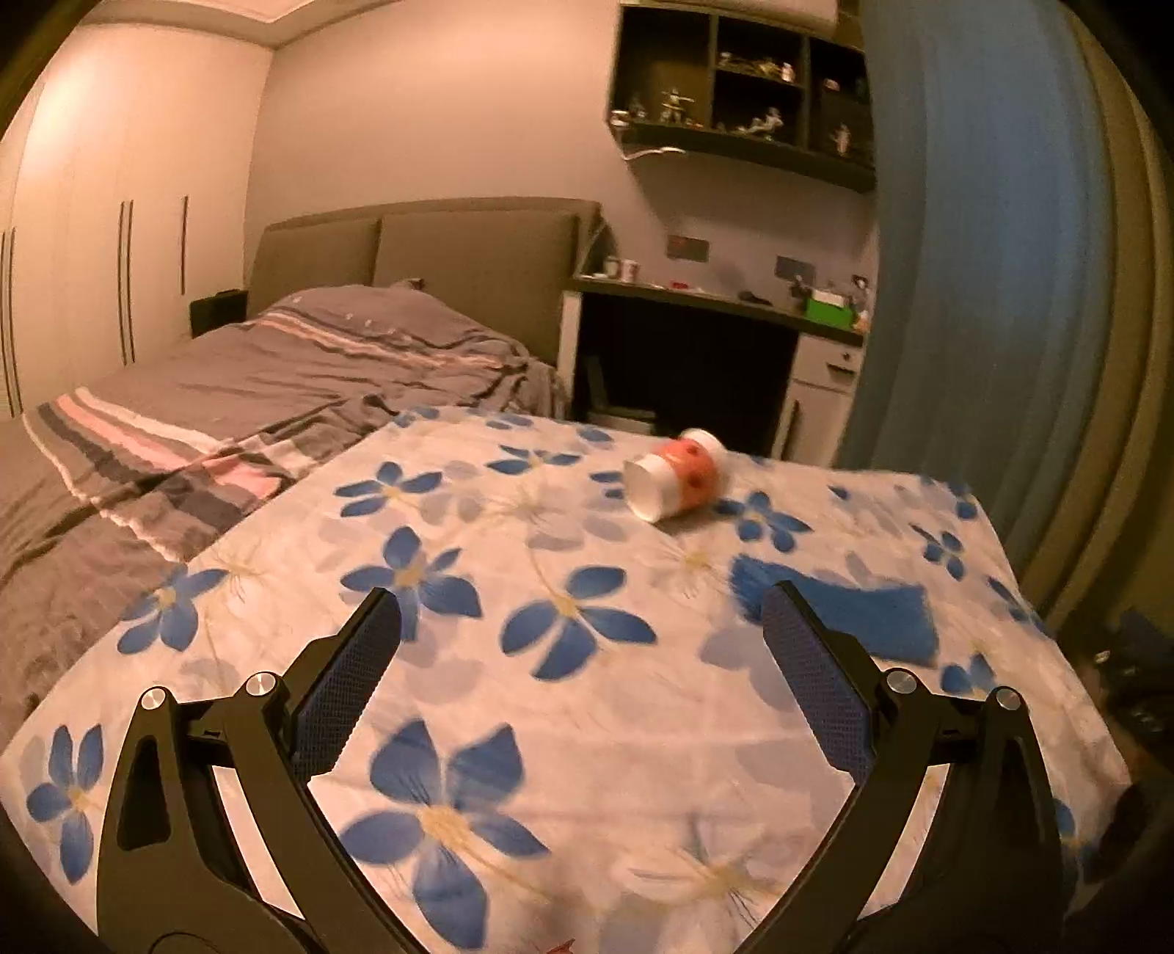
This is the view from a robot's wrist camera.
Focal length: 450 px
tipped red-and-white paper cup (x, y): [676, 485]
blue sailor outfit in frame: Nope.
